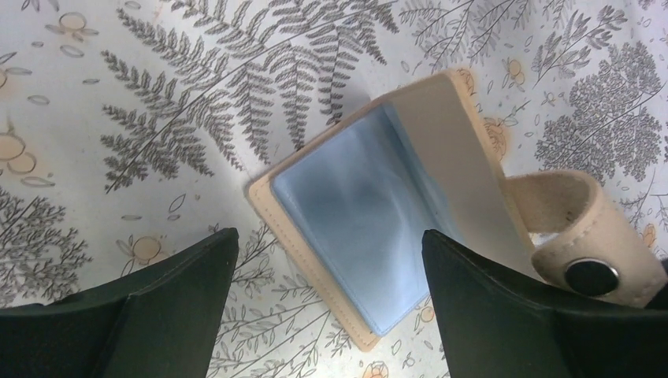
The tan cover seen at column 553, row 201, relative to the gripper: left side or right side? right
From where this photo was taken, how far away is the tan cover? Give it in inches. 4.4 inches
